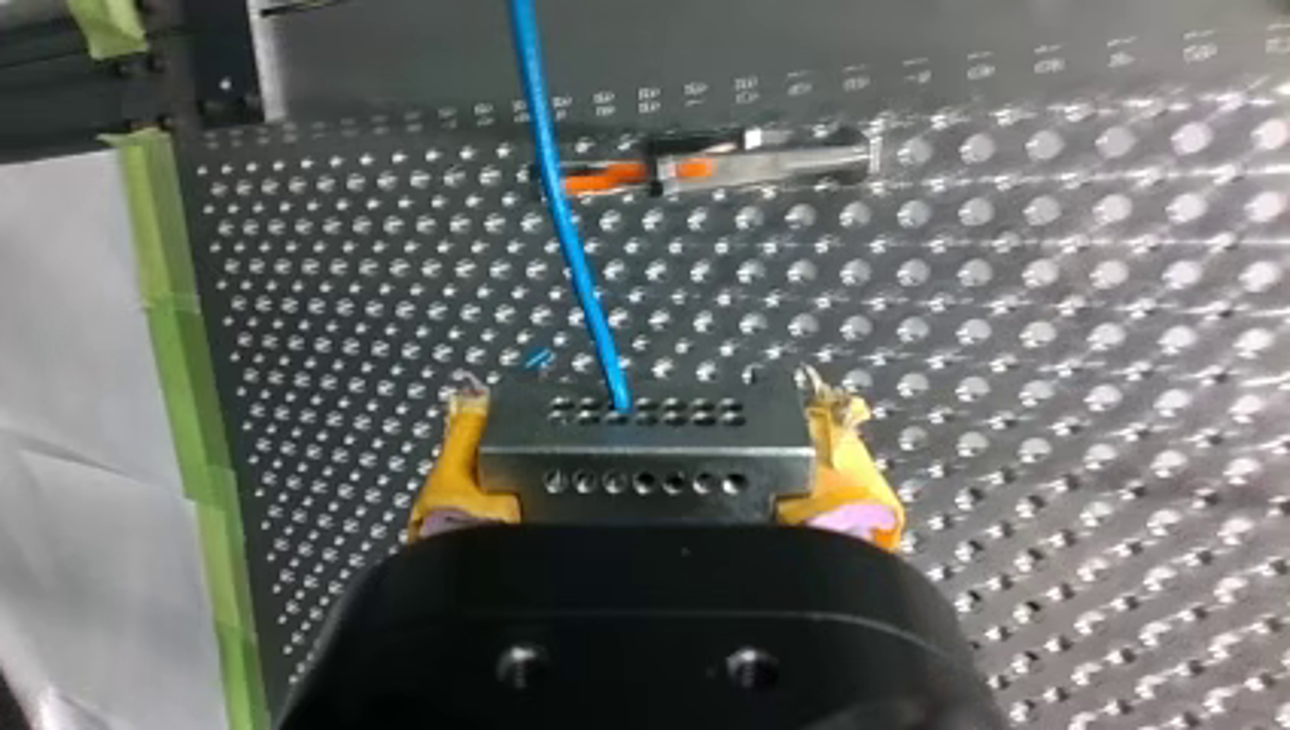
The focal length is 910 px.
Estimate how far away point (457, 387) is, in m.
0.43
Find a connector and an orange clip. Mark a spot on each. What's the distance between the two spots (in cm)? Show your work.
Connector: at (640, 457), depth: about 11.9 cm
Orange clip: at (597, 180), depth: about 36.7 cm
Gap in the image plane: about 9.1 cm
Depth gap = 36.7 - 11.9 = 24.8 cm
Straight-line distance = sqrt(gap in the image plane^2 + depth gap^2) = sqrt(9.1^2 + 24.8^2) = 26.4 cm
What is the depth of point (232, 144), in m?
0.47
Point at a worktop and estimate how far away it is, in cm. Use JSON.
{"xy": [1066, 381], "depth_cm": 30.1}
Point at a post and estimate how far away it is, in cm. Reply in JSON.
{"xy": [792, 147], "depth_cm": 32.7}
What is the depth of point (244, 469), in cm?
53.4
